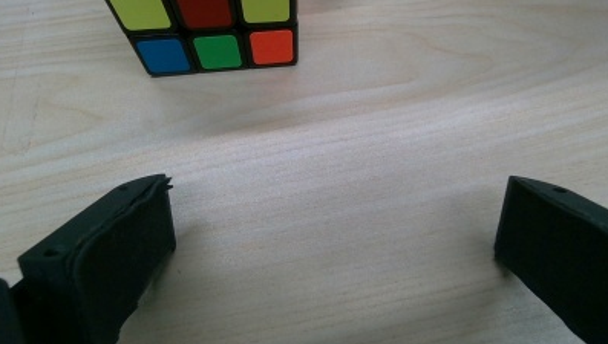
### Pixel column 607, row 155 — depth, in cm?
~11.0 cm

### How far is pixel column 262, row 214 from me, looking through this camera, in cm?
~10.2 cm

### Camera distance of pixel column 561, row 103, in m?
~0.119 m

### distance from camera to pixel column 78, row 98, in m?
~0.121 m

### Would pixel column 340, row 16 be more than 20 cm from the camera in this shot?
No

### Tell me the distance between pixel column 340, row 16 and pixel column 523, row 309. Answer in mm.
~123 mm

